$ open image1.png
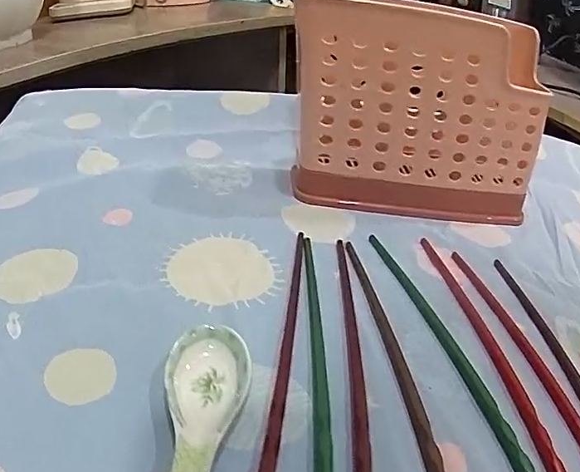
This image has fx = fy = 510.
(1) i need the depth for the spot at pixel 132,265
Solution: approximately 27.9 cm
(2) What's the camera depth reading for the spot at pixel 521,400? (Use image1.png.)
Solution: approximately 22.3 cm
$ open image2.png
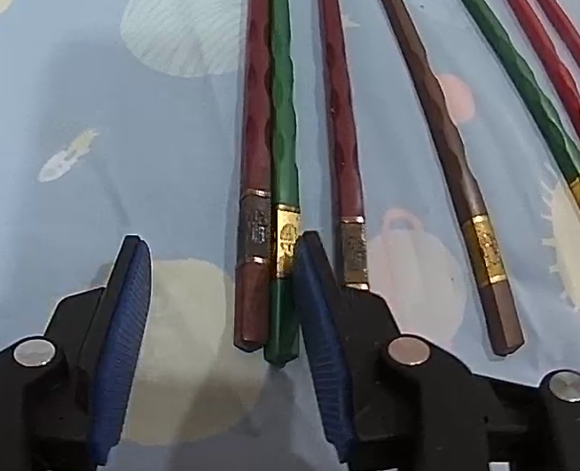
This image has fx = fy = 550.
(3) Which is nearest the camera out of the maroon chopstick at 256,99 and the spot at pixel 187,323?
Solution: the spot at pixel 187,323
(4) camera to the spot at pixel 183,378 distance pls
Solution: approximately 12.3 cm
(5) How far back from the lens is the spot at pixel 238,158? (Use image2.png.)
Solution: approximately 14.7 cm
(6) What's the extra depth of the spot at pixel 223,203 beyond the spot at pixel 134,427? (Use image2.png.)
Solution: approximately 2.5 cm
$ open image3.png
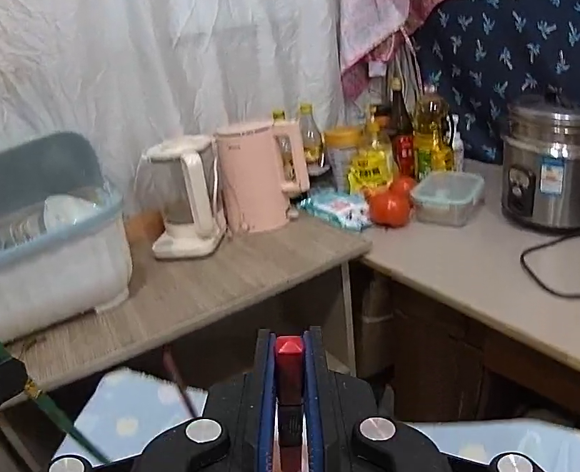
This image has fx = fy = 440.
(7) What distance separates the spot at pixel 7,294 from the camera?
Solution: approximately 60.8 cm
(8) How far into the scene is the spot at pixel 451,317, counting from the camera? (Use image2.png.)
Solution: approximately 14.4 cm
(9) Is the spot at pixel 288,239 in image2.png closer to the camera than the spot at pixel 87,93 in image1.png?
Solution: yes
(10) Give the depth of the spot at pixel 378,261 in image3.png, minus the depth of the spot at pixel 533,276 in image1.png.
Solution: 52.4 cm
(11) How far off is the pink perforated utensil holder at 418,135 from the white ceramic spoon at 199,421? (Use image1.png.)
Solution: approximately 23.7 cm
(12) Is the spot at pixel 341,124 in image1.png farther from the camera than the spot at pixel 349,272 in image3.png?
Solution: no
